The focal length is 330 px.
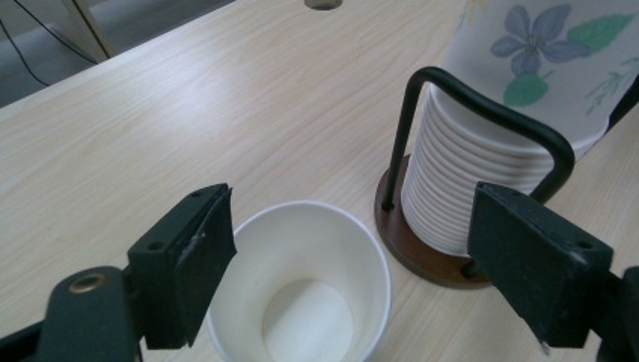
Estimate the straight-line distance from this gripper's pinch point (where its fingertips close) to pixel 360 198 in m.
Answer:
0.132

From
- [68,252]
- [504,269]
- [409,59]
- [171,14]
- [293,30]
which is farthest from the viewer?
[171,14]

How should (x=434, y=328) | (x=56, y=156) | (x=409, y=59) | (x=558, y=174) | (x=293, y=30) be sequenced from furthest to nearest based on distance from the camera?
(x=293, y=30) > (x=409, y=59) > (x=56, y=156) > (x=434, y=328) > (x=558, y=174)

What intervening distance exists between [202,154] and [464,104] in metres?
0.213

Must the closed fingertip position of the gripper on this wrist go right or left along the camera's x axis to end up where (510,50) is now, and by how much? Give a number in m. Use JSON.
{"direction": "right", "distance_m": 0.052}

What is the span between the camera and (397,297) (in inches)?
7.94

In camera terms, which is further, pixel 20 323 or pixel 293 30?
pixel 293 30

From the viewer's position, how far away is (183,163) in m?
0.264

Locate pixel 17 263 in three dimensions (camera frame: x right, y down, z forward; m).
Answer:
(-0.202, 0.055, 0.217)

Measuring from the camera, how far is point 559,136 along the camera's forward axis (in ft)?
0.348

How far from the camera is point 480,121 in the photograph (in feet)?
0.415

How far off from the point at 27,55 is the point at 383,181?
5.623ft

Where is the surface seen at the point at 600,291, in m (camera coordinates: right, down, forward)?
(0.053, 0.021, 0.061)

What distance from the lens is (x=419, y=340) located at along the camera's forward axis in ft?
0.615

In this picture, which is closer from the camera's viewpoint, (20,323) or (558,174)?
(558,174)

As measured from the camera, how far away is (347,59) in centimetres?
34.4

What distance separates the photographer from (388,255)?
0.218 meters

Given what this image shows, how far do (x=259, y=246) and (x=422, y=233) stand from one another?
10.5 centimetres

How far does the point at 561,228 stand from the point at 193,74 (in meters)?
0.340

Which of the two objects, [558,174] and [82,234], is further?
[82,234]

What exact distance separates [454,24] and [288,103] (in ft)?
0.753

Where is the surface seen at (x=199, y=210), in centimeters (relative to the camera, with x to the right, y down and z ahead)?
(-2.9, 0.7, 8.0)

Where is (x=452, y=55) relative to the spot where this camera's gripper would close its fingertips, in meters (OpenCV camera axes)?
(0.043, -0.057, 0.016)

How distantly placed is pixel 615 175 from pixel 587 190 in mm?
31

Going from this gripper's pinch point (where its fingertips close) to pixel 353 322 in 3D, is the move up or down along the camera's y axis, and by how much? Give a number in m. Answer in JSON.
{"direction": "down", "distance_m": 0.075}

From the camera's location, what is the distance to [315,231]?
161mm

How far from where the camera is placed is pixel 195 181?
0.832 ft
